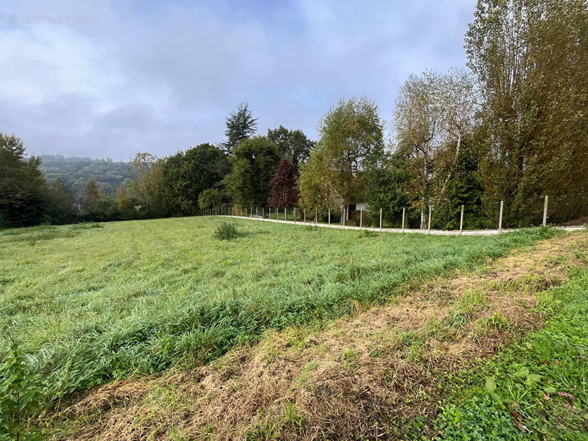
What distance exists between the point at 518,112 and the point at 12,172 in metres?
41.0

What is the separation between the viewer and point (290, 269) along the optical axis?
504cm

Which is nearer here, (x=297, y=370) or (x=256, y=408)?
(x=256, y=408)

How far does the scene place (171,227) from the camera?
59.0 ft

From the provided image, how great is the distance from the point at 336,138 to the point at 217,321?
55.3 feet

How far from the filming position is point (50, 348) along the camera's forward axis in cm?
225

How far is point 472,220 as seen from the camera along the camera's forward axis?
1201 centimetres

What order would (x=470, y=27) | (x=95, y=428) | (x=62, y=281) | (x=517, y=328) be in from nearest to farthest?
(x=95, y=428), (x=517, y=328), (x=62, y=281), (x=470, y=27)

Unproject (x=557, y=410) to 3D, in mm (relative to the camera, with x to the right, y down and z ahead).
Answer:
(1633, 1176, 1397)

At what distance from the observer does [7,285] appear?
4.93 meters

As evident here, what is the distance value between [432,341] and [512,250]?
492cm

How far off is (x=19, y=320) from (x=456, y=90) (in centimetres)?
1807

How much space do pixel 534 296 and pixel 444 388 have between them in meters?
2.19

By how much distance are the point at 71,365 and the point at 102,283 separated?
354cm

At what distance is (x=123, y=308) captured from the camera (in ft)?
11.3

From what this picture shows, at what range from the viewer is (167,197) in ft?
132

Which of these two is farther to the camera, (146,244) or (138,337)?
(146,244)

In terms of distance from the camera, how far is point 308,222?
21359 millimetres

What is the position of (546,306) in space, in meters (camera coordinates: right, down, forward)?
(2.83, 0.97, 2.53)

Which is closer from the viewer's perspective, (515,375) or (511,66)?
(515,375)

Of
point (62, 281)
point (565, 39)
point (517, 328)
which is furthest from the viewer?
point (565, 39)

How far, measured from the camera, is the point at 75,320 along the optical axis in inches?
120

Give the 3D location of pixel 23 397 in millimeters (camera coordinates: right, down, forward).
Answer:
(-1554, 1018, 1297)
